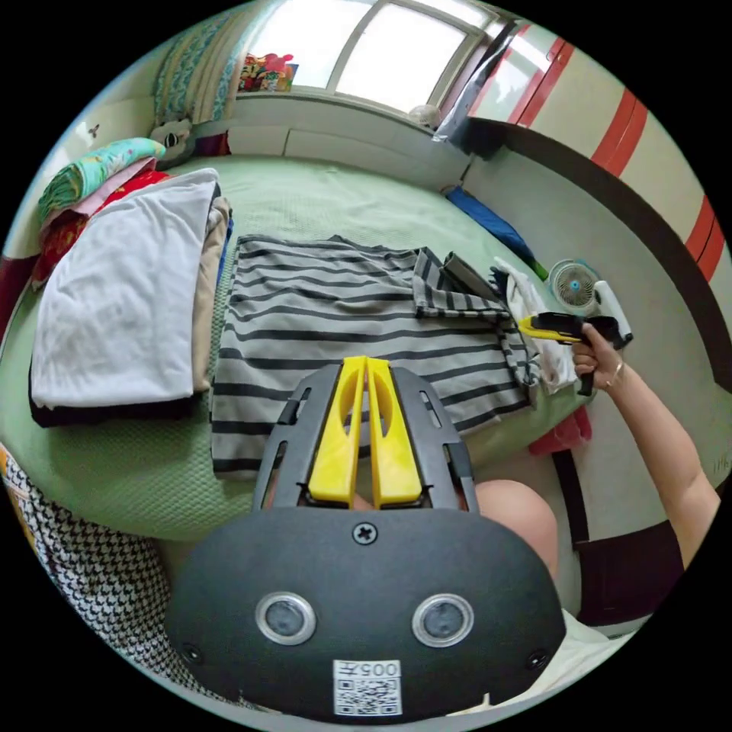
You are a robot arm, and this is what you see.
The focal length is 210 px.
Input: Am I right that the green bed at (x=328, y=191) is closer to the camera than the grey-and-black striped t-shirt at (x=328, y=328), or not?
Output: no
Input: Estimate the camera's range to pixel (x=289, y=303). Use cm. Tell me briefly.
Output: Pixel (x=289, y=303) sits 24.7 cm from the camera.
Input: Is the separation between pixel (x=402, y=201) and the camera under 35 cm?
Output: no
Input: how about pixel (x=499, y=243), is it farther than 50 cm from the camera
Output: yes
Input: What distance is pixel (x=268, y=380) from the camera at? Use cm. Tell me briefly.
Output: Measured from the camera, pixel (x=268, y=380) is 19.6 cm away.
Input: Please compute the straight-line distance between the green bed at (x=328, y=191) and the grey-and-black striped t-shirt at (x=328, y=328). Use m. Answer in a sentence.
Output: The green bed at (x=328, y=191) and the grey-and-black striped t-shirt at (x=328, y=328) sit about 0.575 m from each other.
